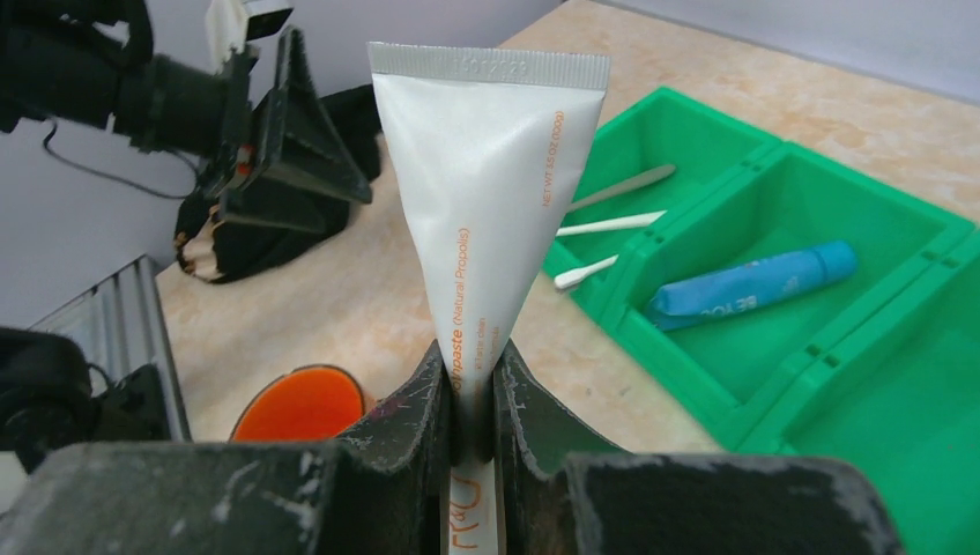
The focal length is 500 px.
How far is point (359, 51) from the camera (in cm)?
65.9
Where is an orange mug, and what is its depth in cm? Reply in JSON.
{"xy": [314, 401], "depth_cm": 32.0}
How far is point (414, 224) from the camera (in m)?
0.108
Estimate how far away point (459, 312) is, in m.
0.108
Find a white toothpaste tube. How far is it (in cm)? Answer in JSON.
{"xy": [488, 112], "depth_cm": 10.0}
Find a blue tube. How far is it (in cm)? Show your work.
Position in the image: (715, 295)
Opposite edges: (645, 315), (856, 258)
Size in pixels = sqrt((856 - 645)**2 + (315 - 258)**2) = 219 px
True size ~ 14.6 cm
Distance from the camera = focal length * true size / size in pixels = 500 * 14.6 / 219 = 33.3 cm
